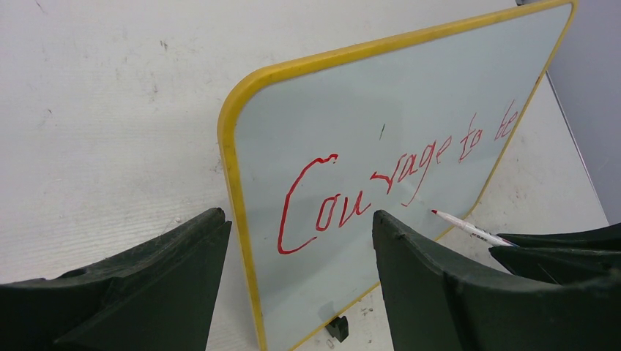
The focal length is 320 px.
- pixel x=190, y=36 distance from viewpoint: 381 millimeters
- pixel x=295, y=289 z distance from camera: 244 millimeters
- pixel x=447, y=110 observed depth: 237 millimeters
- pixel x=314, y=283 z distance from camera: 259 millimeters
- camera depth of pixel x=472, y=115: 269 millimeters
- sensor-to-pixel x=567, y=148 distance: 660 millimeters
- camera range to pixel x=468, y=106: 254 millimeters
